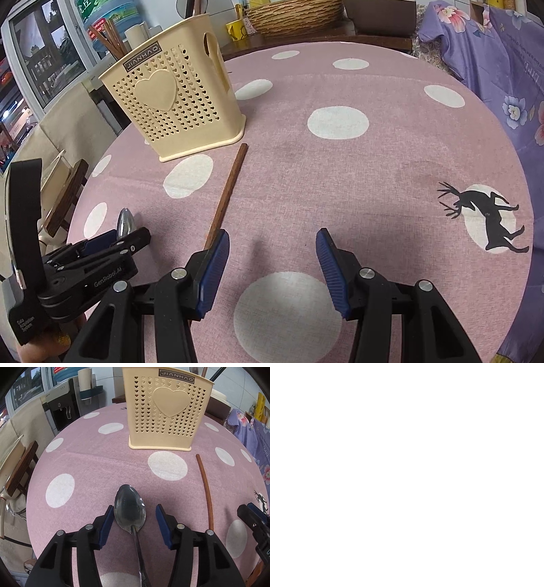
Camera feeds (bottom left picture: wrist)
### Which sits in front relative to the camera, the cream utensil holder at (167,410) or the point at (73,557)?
point at (73,557)

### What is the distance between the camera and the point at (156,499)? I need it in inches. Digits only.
5.3

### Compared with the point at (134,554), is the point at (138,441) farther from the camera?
Yes.

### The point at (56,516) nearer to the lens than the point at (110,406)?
Yes.

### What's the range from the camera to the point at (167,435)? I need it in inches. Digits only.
6.5

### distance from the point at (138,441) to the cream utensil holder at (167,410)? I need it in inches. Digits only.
3.0

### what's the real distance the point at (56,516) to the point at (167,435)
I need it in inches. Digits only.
9.0

